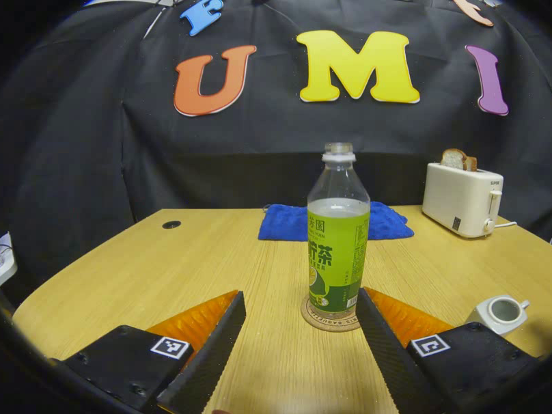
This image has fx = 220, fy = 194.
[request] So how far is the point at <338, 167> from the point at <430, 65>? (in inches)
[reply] About 24.3 inches.
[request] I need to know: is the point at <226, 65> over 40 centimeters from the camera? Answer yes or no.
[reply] Yes.
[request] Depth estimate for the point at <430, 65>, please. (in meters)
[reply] Around 0.380 meters.
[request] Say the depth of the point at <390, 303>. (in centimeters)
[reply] About 10.7 centimeters from the camera.
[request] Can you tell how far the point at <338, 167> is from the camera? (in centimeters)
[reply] 17.4 centimeters.
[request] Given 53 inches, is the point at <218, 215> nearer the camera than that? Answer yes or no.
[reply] Yes.
